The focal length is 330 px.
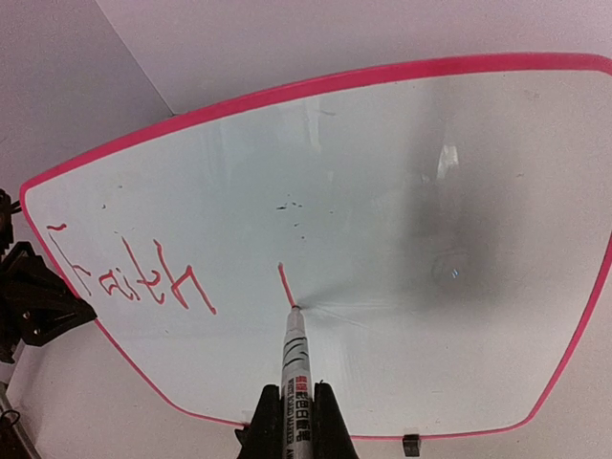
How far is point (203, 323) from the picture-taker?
0.633 ft

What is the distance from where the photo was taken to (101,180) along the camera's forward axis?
14.7cm

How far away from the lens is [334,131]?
0.361 feet

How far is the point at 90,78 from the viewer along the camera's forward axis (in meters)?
0.533

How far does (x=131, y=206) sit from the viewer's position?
0.152 meters

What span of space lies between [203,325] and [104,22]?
68.6 cm

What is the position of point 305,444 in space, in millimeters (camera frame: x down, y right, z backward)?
(49, 1, -64)

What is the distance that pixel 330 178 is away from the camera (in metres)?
0.121

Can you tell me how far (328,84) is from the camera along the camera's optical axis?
0.102m

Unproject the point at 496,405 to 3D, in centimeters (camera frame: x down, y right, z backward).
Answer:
(12.8, 14.4, -18.7)

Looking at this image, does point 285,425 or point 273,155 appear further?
point 273,155

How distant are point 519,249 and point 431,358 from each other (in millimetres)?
83

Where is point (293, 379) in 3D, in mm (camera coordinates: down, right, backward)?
(46, -2, -95)

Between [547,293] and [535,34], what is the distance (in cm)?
34.2

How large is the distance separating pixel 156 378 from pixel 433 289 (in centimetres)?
26.1

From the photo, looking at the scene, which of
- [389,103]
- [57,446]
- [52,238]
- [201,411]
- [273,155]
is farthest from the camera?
[57,446]

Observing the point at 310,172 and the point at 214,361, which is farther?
the point at 214,361

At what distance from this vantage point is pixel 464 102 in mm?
93

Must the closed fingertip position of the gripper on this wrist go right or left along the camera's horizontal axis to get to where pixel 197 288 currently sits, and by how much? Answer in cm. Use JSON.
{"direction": "left", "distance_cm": 5.8}

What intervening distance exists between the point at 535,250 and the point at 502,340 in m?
0.062

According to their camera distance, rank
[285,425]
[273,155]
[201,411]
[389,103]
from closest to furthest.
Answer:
1. [285,425]
2. [389,103]
3. [273,155]
4. [201,411]

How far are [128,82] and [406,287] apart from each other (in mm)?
727

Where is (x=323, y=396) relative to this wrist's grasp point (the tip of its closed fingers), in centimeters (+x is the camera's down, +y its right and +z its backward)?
(-0.5, 0.5, 1.1)

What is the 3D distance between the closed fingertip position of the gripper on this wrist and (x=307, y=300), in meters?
0.068

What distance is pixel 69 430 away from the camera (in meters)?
0.348

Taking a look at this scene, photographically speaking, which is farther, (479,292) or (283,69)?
(283,69)

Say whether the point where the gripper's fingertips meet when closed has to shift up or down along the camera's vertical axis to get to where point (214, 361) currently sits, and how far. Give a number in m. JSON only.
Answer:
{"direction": "down", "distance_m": 0.044}
